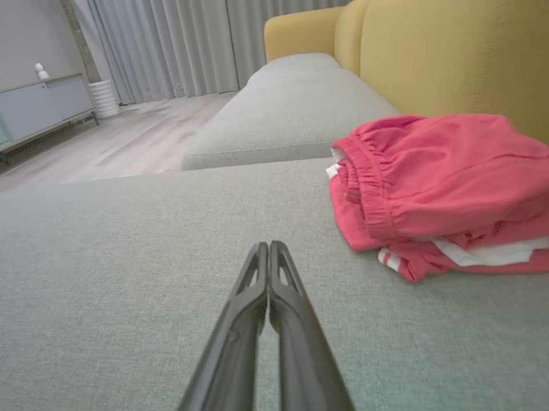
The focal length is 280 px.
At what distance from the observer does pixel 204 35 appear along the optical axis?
341.0 centimetres

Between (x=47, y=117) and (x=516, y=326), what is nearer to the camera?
(x=516, y=326)

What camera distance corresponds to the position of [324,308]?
18.6cm

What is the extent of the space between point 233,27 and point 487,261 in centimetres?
386.2

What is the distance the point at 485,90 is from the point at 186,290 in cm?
56.9

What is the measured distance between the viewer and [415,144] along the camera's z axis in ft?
0.80

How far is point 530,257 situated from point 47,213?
0.52 m

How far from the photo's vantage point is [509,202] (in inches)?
6.50

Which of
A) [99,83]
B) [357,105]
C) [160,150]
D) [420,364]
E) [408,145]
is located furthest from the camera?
[99,83]

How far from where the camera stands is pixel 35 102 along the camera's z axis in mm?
2140

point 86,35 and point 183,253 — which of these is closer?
point 183,253

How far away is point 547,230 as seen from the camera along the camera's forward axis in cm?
19.1

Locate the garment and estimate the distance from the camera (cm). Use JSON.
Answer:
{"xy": [410, 186], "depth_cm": 20.9}

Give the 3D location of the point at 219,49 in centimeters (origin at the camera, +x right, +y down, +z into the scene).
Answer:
(-66.3, -186.1, 347.8)

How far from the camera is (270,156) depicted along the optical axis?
62.9 centimetres

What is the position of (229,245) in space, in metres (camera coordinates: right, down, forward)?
(-0.041, 0.036, 0.251)

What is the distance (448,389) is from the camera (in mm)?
140

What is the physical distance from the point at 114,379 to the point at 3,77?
3.21 meters
